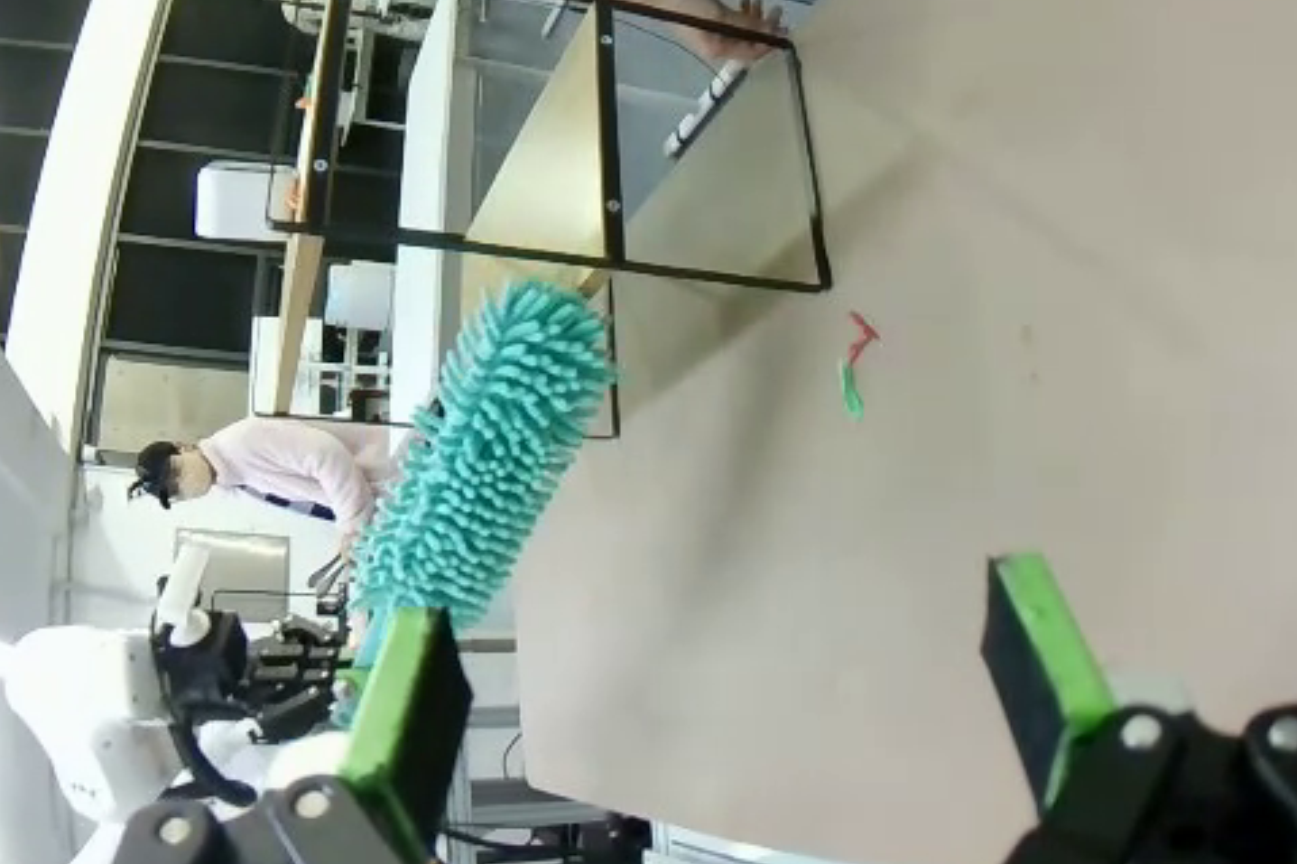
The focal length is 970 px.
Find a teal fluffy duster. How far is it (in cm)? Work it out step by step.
Location: (523, 377)
Opposite edges: (411, 445), (541, 512)
Apparent size = sqrt((541 - 411)^2 + (512 - 445)^2) = 146 px
True size: about 9.9 cm
Depth = focal length * true size / apparent size = 970 * 9.9 / 146 = 65.8 cm
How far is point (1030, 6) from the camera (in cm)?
48.4
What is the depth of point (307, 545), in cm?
579.2
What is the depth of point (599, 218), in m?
0.59
